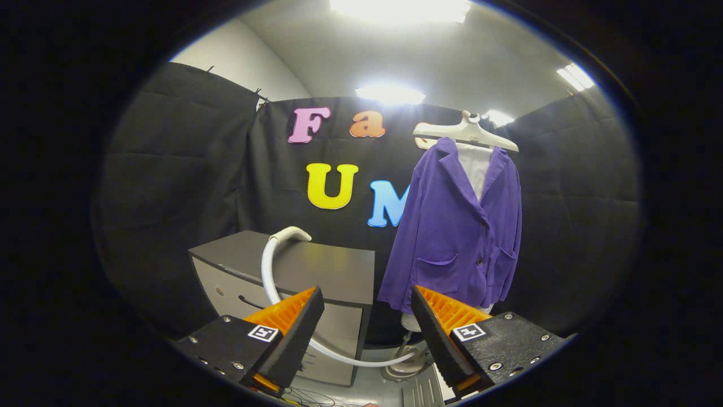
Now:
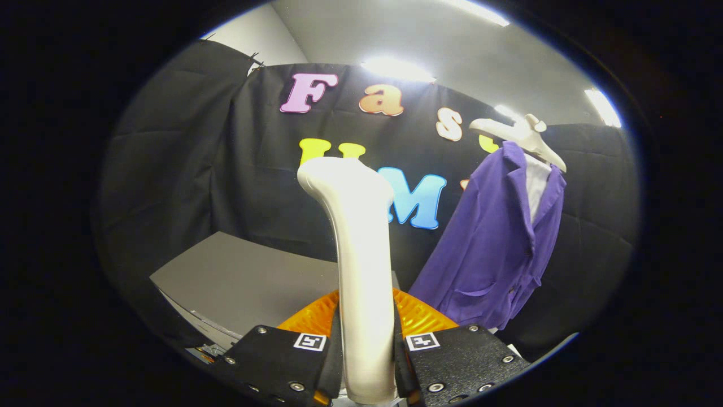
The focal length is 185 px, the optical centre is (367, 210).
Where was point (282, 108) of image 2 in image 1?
[289, 140]
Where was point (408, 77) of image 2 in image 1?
[387, 101]
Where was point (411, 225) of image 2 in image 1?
hidden
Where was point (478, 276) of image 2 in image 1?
[437, 247]
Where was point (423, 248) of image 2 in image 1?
hidden
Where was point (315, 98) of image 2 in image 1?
[314, 129]
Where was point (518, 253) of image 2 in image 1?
[472, 225]
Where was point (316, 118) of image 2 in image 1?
[317, 146]
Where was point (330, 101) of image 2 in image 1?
[327, 131]
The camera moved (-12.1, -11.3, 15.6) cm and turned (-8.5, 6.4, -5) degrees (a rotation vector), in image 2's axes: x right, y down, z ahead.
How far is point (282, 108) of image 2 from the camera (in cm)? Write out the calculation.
Match in image 1: (289, 140)
Lens distortion: too large to triangulate
Estimated depth: about 72.7 cm
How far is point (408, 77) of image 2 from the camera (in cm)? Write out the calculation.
Match in image 1: (387, 101)
Lens distortion: too large to triangulate
Estimated depth: about 75.2 cm
